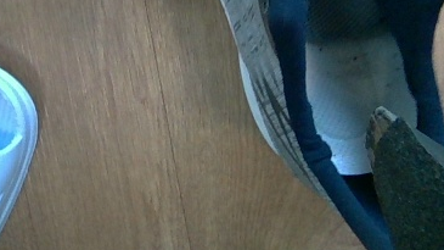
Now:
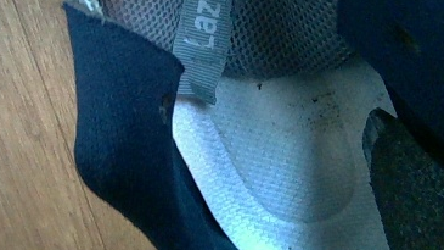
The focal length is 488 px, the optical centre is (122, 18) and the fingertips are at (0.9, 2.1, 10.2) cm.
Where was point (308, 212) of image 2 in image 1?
[347, 132]
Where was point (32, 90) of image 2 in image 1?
[145, 63]
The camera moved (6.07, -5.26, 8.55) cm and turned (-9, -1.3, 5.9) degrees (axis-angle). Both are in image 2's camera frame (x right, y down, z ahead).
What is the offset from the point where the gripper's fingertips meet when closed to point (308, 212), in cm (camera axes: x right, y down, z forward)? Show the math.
Match in image 1: (347, 132)
Lens distortion: small
Without the rotation = (347, 132) rotated by (9, 1.3, -5.9) degrees = (362, 30)
Parallax in y = 30 − 212 = -182 px
Pixels from centre = 30 − 18 = 12 px
Depth = (focal length × move down − pixels from centre × move ahead) ÷ parallax = (488 × (-5.26) − 12 × 8.55) ÷ (-182) = (-2566.88 − 102.6) ÷ (-182) = -2669.48 ÷ (-182) = 14.7 cm
Right of the camera = (x − centre x) × depth ÷ focal length = (308 − 122) × 14.7 ÷ 488 = 5.6 cm
Down from the camera = (y − centre y) × depth ÷ focal length = (212 − 18) × 14.7 ÷ 488 = 5.8 cm
From the fingertips = (right, down, depth) − fingertips = (5.6, 5.8, 14.7) − (0.9, 2.1, 10.2) = (4.7, 3.7, 4.5) cm
Is that point where the fingertips would close? no
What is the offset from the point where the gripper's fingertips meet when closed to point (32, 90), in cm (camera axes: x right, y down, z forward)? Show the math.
Match in image 1: (145, 63)
Lens distortion: small
Without the rotation = (145, 63) rotated by (9, 1.3, -5.9) degrees = (157, -17)
Parallax in x = 157 − 32 = 125 px
Pixels from centre = 157 − 122 = 35 px
Depth = (focal length × move right − pixels from centre × move ahead) ÷ parallax = (488 × 6.07 − 35 × 8.55) ÷ 125 = (2962.16 − 299.25) ÷ 125 = 2662.91 ÷ 125 = 21.3 cm
Right of the camera = (x − centre x) × depth ÷ focal length = (32 − 122) × 21.3 ÷ 488 = -3.9 cm
Down from the camera = (y − centre y) × depth ÷ focal length = (90 − 18) × 21.3 ÷ 488 = 3.1 cm
From the fingertips = (right, down, depth) − fingertips = (-3.9, 3.1, 21.3) − (0.9, 2.1, 10.2) = (-4.8, 1.0, 11.1) cm
Is that point where the fingertips would close? no
